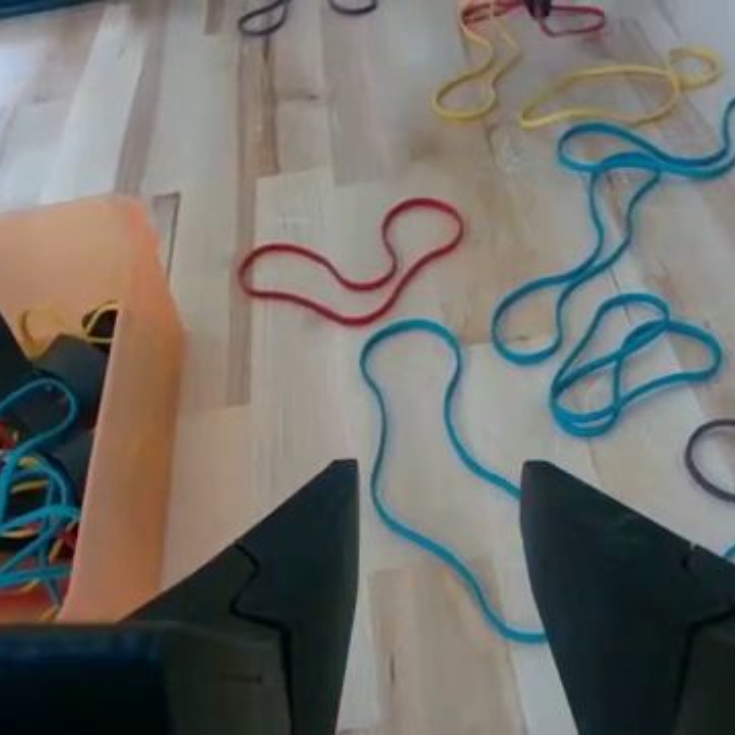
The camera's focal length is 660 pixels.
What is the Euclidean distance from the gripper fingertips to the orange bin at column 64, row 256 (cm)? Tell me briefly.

About 23.9 centimetres straight-line.

